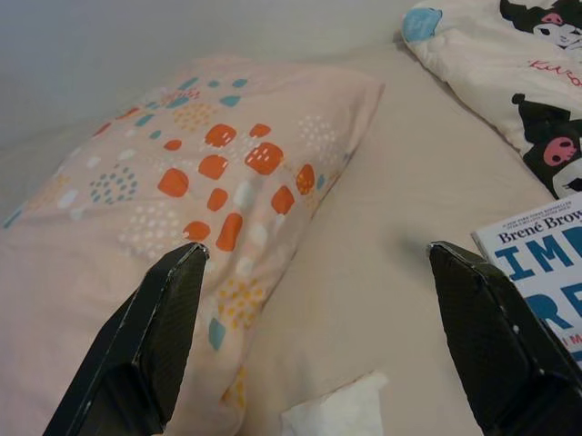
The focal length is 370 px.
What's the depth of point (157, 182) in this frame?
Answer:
14.1 inches
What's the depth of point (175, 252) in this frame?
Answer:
4.0 inches
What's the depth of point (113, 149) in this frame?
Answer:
15.8 inches
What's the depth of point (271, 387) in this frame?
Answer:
14.5 inches
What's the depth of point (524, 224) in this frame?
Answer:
16.6 inches
